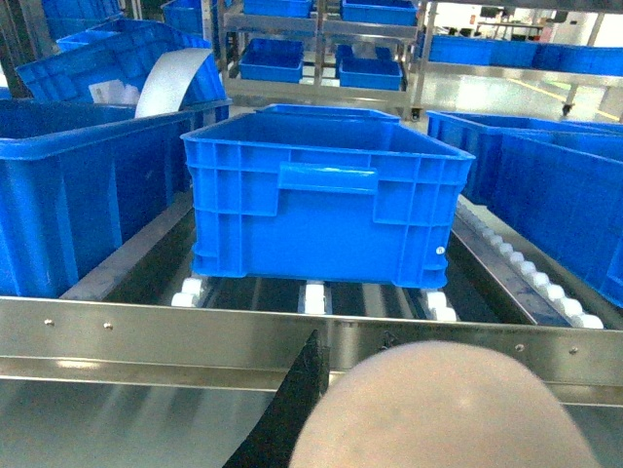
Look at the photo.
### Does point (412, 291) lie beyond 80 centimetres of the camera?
no

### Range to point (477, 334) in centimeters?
38.1 centimetres

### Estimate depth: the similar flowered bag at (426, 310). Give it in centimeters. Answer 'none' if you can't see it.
none

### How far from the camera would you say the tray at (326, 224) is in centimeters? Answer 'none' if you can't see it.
43.8 centimetres

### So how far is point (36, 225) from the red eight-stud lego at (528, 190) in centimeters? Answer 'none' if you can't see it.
none

